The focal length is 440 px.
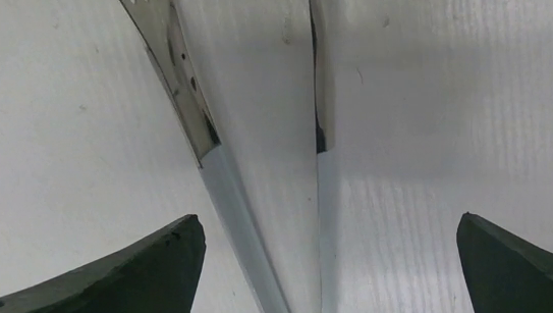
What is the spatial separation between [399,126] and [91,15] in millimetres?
125

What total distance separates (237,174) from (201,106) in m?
0.03

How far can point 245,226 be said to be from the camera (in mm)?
199

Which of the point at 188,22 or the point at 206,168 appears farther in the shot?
the point at 206,168

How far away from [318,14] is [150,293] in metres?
0.11

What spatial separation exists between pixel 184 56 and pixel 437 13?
95mm

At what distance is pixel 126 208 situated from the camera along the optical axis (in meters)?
0.21

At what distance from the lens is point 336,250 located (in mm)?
194

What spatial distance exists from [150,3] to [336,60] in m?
0.07

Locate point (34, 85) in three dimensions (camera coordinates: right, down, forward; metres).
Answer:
(-0.098, -0.029, 0.195)

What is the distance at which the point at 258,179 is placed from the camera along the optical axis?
0.19 metres

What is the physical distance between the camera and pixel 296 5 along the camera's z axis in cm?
16.0

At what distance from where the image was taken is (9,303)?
8.5 centimetres

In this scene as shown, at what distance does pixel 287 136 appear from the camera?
0.18 metres

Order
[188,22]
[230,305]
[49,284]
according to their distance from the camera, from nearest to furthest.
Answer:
[49,284], [188,22], [230,305]

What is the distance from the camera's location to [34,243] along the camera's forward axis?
0.23m

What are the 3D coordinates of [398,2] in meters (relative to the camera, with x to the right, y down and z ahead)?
(0.043, -0.054, 0.151)

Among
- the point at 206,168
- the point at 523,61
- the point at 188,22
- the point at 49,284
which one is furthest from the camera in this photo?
the point at 206,168

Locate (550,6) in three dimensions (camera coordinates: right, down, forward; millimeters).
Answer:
(93, -51, 140)

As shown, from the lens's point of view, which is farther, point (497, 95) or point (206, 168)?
point (206, 168)

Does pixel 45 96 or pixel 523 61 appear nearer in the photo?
pixel 523 61

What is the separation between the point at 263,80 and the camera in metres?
0.17
